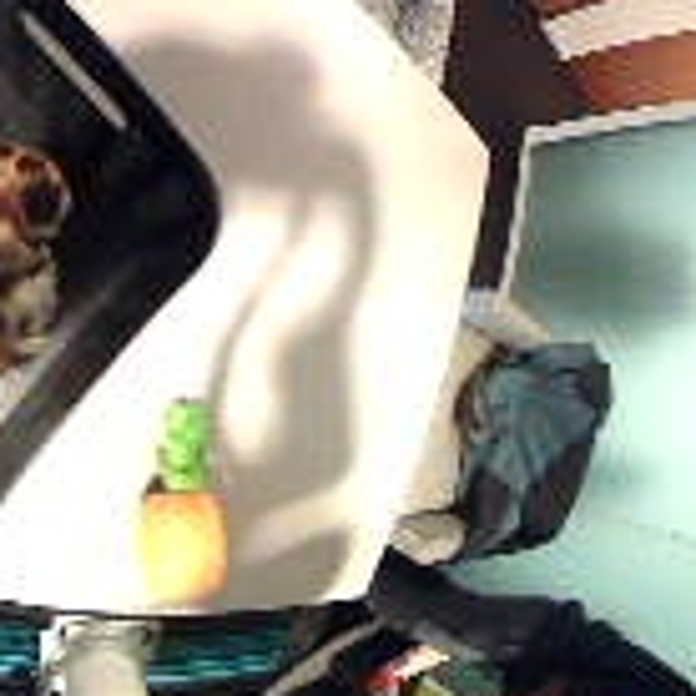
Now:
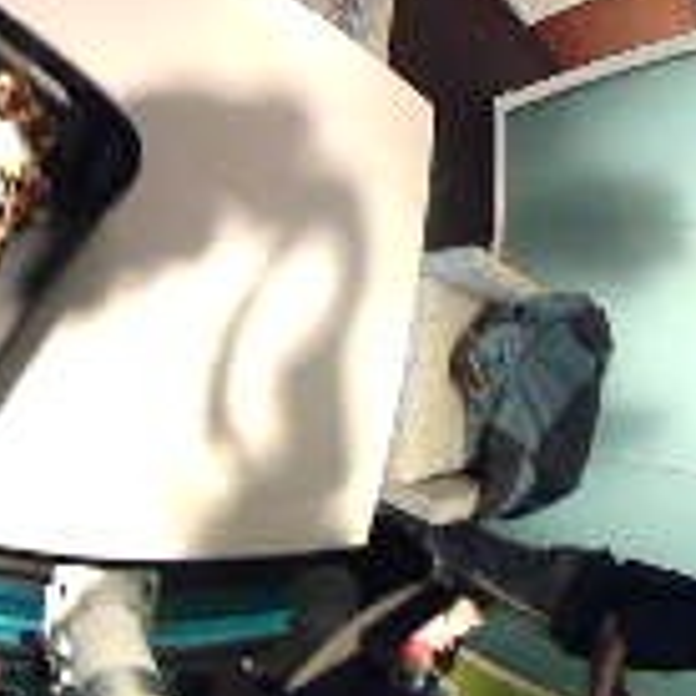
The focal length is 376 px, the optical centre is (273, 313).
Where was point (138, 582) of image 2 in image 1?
[139, 631]
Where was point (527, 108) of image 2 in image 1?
[555, 146]
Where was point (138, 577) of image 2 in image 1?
[140, 626]
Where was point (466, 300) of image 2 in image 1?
[480, 341]
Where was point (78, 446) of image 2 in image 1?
[93, 508]
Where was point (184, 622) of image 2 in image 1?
[180, 663]
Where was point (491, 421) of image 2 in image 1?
[485, 463]
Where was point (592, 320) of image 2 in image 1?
[595, 374]
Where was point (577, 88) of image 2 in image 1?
[607, 133]
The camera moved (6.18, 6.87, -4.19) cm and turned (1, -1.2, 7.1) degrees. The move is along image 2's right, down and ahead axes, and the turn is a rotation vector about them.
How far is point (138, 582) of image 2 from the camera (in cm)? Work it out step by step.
In image 1: (139, 631)
Lens distortion: too large to triangulate
Depth ≈ 39.2 cm
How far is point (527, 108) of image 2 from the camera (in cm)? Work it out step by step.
In image 1: (555, 146)
Lens distortion: too large to triangulate
Depth ≈ 214.4 cm
